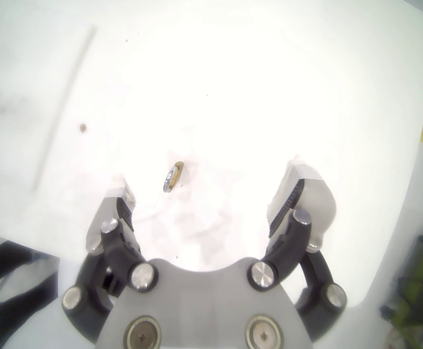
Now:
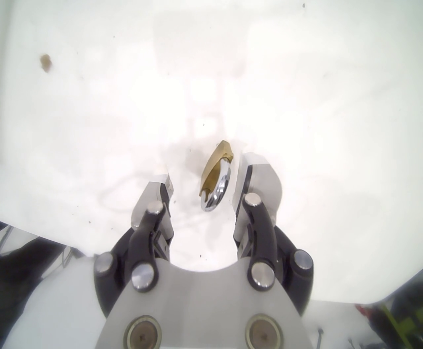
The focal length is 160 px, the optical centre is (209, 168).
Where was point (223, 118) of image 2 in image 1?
[178, 149]
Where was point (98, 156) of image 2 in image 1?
[105, 179]
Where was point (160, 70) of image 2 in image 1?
[144, 128]
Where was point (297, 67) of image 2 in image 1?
[211, 120]
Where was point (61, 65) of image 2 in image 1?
[91, 129]
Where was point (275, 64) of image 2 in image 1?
[200, 120]
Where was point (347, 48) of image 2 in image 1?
[234, 108]
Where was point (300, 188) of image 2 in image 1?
[234, 188]
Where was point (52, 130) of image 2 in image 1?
[79, 165]
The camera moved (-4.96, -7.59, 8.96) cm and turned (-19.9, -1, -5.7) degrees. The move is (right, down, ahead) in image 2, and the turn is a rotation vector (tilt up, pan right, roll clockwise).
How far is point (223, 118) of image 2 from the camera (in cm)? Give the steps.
Same point in image 1: (178, 149)
Lens distortion: small
Without the rotation = (178, 149) rotated by (19.9, 1, 5.7) degrees = (183, 85)
Disparity in x = 183 - 223 = -40 px
Pixels from centre = 183 - 209 = -26 px
Depth = (focal length * move right - pixels from centre * move ahead) / disparity = (160 * (-4.96) - (-26) * 8.96) / (-40) = (-793.6 - (-232.96)) / (-40) = -560.64 / (-40) = 14.0 cm
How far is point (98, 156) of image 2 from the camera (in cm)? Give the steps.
Same point in image 1: (105, 179)
Lens distortion: small
Without the rotation = (105, 179) rotated by (19.9, 1, 5.7) degrees = (106, 112)
Disparity in y = 112 - 156 = -44 px
Pixels from centre = 112 - 168 = -56 px
Depth = (focal length * move down - pixels from centre * move ahead) / disparity = (160 * (-7.59) - (-56) * 8.96) / (-44) = (-1214.4 - (-501.76)) / (-44) = -712.64 / (-44) = 16.2 cm
